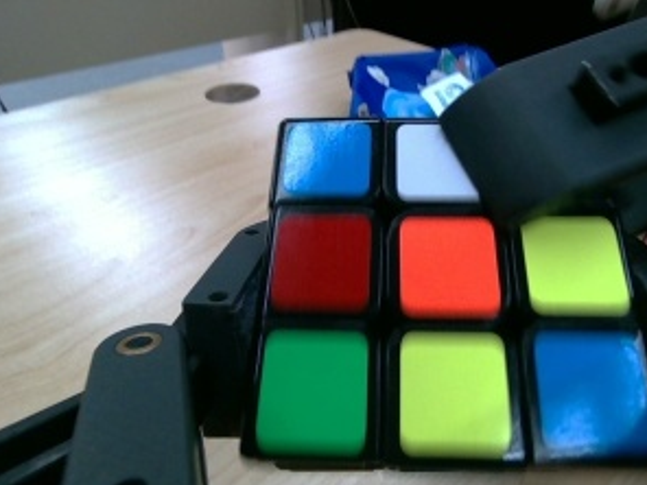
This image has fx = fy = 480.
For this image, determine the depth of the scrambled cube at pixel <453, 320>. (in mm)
~68 mm

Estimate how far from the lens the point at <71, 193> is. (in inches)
~12.6 in

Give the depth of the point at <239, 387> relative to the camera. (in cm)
~7.4 cm

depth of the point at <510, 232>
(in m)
~0.073 m

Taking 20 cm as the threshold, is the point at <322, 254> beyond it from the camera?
no

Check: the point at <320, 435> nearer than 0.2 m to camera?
yes

